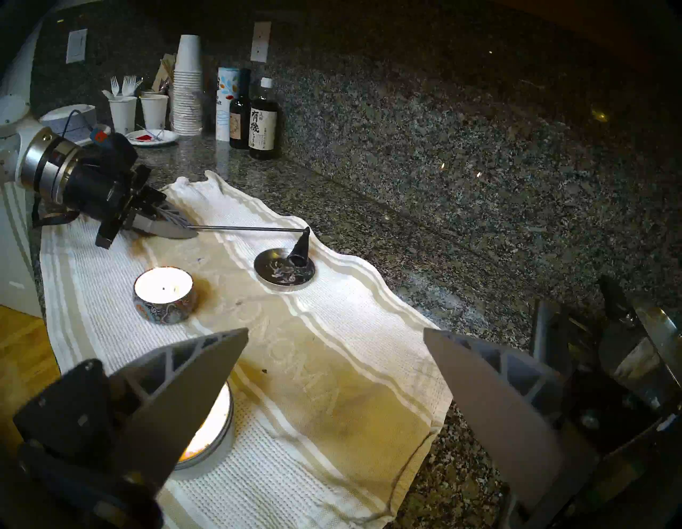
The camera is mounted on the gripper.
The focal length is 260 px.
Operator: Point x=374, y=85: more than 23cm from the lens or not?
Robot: yes
